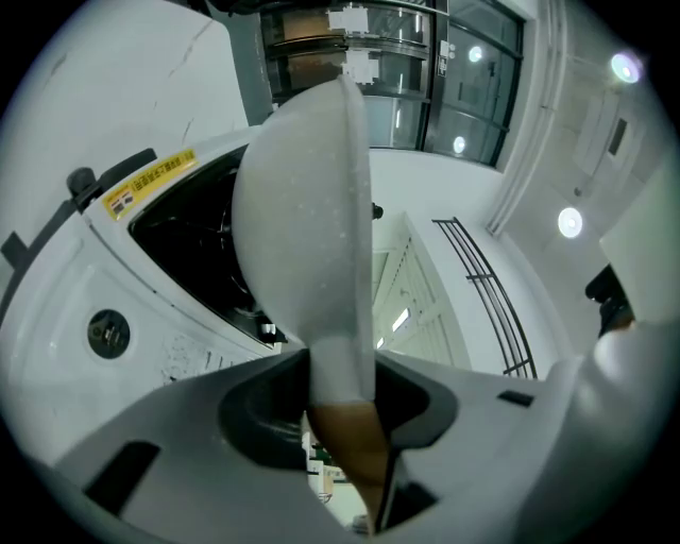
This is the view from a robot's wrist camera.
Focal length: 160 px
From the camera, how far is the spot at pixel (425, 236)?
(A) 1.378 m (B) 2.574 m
B
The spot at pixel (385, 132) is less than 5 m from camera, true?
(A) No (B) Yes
B
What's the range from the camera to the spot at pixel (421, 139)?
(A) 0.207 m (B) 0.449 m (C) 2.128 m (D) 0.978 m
C
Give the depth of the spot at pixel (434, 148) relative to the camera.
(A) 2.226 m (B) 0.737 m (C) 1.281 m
A
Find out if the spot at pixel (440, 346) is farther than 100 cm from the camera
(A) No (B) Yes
B
